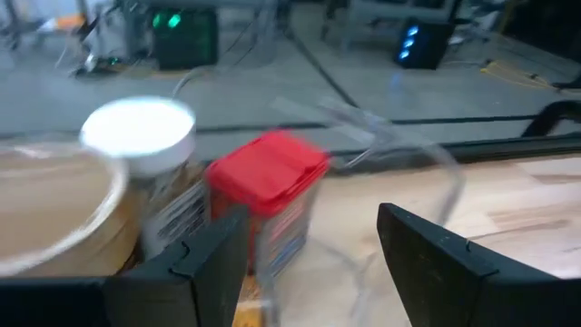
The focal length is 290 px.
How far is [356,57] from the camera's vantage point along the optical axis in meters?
3.549

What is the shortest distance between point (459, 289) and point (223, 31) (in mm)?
3509

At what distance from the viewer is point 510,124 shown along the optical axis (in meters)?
2.740

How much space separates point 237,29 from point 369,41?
1.559 m

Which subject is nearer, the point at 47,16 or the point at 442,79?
the point at 47,16

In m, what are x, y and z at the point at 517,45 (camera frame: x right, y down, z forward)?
(3.285, -1.759, 4.231)

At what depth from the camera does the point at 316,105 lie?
2408 millimetres

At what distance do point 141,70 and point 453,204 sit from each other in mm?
2701

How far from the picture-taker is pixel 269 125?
203.4 centimetres

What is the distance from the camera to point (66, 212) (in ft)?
0.312

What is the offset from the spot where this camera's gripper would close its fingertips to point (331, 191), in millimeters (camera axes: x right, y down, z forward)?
(29, 6, 186)

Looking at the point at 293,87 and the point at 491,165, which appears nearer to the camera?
the point at 491,165

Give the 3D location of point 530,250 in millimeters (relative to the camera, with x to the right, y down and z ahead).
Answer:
(224, 79, 273)

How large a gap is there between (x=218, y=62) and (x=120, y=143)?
292.5 cm

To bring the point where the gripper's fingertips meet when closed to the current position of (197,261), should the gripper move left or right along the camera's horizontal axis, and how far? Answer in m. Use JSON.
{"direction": "left", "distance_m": 0.031}

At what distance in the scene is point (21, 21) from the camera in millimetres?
2422

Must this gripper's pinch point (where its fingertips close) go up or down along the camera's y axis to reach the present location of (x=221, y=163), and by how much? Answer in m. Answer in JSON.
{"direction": "up", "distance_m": 0.021}

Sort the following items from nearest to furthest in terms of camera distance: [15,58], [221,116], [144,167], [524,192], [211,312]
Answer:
[211,312] → [144,167] → [524,192] → [221,116] → [15,58]

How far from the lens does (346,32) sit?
3.329 m

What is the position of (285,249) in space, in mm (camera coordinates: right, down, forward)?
(-5, 56, 198)

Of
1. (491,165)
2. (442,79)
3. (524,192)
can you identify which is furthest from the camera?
(442,79)

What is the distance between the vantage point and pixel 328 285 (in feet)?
0.695

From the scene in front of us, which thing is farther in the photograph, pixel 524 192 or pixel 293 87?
pixel 293 87

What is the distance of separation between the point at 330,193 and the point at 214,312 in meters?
0.231

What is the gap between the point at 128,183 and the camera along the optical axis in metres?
0.121

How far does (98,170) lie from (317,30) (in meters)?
4.413

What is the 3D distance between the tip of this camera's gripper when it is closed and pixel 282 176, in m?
0.060
